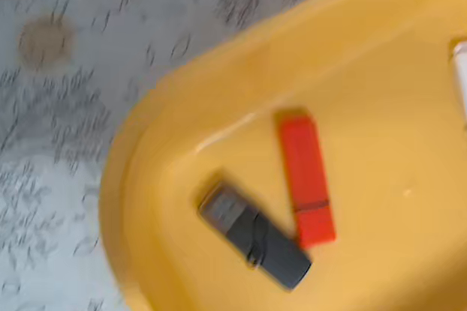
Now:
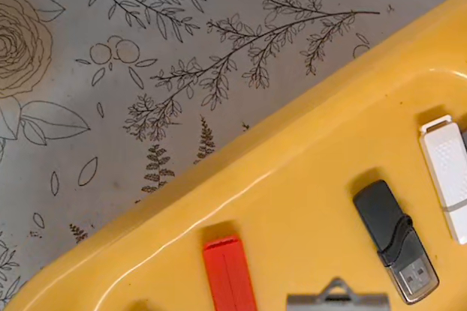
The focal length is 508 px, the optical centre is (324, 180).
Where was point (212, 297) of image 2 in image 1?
[285, 172]
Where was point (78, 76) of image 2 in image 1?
out of view
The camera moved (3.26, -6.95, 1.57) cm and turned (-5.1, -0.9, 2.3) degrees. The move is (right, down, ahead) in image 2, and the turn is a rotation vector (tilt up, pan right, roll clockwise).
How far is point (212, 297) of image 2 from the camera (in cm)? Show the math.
In image 1: (285, 172)
Lens distortion: small, but non-square pixels can throw off triangulation
Estimated depth ~ 21.2 cm
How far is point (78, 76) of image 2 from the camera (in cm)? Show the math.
In image 1: out of view, so can't triangulate
Estimated depth ~ 20.5 cm
